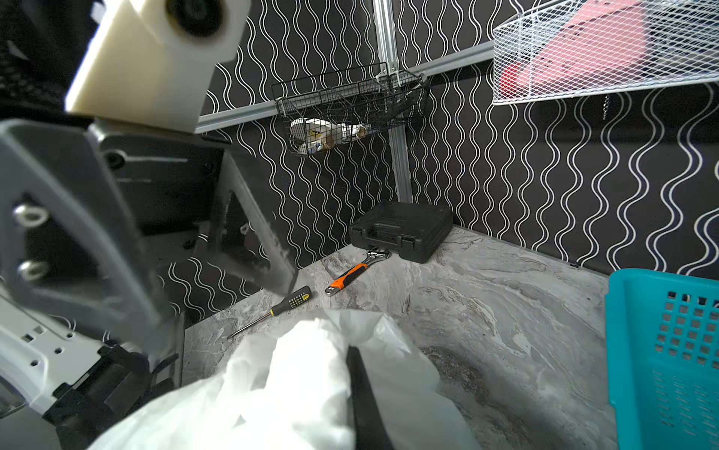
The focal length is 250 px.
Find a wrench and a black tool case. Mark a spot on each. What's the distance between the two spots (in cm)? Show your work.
Wrench: at (357, 270), depth ≈ 61.8 cm
Black tool case: at (400, 230), depth ≈ 64.7 cm
Difference in the image plane ≈ 14.4 cm
Depth difference = 64.7 − 61.8 = 2.9 cm
Distance = √(difference in the image plane² + depth difference²) = √(14.4² + 2.9²) = 14.7 cm
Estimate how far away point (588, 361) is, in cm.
33.8
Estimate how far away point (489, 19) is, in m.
0.520
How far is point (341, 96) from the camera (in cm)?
68.9
